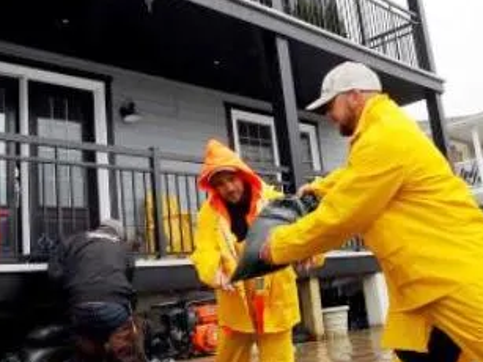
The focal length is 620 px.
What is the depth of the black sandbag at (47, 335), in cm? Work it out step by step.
Edge pixels: (25, 338), (70, 334)
Actual size ≈ 34.5 cm
Size in the image = √((70 - 25)² + (338 - 334)²) = 45 px
Depth = focal length × actual size / size in the image = 620 × 34.5 / 45 = 475.3 cm
